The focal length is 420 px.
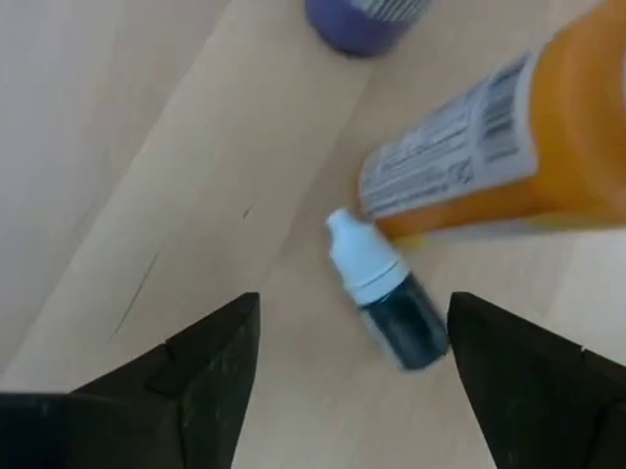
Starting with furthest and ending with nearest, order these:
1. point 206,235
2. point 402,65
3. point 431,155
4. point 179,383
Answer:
point 402,65 > point 206,235 > point 431,155 > point 179,383

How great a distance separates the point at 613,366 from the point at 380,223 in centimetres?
6.6

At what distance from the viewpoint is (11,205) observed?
104 millimetres

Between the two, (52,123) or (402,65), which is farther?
(402,65)

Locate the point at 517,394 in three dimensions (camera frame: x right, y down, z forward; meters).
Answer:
(0.037, 0.029, 0.077)

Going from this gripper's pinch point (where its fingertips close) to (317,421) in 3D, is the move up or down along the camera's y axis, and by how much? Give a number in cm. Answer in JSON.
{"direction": "down", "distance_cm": 3.6}

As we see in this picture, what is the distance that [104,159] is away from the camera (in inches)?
4.43

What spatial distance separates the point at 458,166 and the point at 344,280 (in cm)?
5.1

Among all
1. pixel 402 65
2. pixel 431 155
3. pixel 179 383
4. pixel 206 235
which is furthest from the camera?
pixel 402 65

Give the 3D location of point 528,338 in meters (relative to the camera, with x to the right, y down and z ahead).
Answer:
(0.040, 0.019, 0.078)

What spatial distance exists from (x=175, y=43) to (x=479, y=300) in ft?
0.35

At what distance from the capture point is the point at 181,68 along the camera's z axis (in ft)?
0.40

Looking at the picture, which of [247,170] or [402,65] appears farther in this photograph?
[402,65]

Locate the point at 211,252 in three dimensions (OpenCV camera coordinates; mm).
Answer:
(-29, 5, 120)

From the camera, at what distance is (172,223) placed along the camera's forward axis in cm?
11.7

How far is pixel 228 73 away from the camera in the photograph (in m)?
0.12

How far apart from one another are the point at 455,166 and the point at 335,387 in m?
0.08

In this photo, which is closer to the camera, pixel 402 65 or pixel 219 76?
pixel 219 76

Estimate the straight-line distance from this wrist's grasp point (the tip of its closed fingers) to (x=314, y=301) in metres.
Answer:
0.02

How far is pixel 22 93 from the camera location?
107 mm

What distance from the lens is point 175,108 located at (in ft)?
0.39

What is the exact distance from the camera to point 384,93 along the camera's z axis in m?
0.14

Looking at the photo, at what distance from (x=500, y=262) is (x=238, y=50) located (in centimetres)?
11.4

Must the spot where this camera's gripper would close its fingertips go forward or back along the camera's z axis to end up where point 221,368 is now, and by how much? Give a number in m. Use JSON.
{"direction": "back", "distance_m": 0.023}

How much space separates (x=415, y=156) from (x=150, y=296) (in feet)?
0.25

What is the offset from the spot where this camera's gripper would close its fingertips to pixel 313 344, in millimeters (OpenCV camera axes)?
(-8, 13, 18)

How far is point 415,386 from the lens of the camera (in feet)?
0.45
